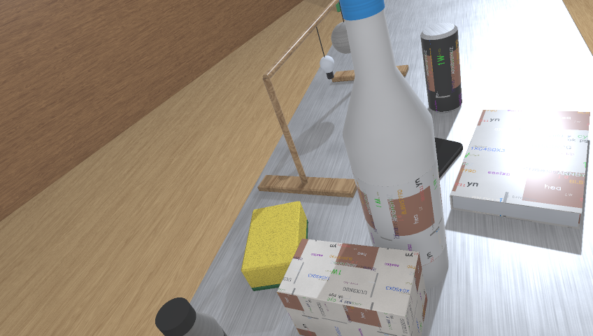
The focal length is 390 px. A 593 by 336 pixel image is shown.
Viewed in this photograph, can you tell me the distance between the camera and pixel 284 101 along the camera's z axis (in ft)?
8.208

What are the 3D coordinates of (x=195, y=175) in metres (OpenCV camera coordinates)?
(-0.541, 0.039, 2.115)

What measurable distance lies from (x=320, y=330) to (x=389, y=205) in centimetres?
14.6

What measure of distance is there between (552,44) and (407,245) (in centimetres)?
58.4

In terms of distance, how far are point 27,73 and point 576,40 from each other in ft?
8.897

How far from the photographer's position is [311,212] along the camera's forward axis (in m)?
0.559

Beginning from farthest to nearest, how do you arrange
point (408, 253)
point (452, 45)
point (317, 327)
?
point (452, 45)
point (317, 327)
point (408, 253)

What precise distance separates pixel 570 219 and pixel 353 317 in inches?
10.21

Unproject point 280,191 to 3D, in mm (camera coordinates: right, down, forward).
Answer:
(-24, 36, 611)

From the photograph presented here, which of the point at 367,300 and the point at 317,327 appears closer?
the point at 367,300

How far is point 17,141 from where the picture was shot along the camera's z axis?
7.793 ft

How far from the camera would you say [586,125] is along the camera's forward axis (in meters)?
0.498

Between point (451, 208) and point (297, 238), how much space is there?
19.4 cm

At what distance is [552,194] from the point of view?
43.1 centimetres

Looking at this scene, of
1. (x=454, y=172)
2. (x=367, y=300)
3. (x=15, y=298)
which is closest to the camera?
(x=367, y=300)

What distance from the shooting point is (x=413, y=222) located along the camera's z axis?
1.163ft

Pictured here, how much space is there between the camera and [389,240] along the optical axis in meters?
0.376

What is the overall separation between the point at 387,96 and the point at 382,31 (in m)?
0.048

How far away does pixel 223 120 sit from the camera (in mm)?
2550

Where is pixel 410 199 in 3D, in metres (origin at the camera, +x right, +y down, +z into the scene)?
(0.098, 0.027, 0.339)

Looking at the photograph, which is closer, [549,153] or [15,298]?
[549,153]

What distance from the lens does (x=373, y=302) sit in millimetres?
333
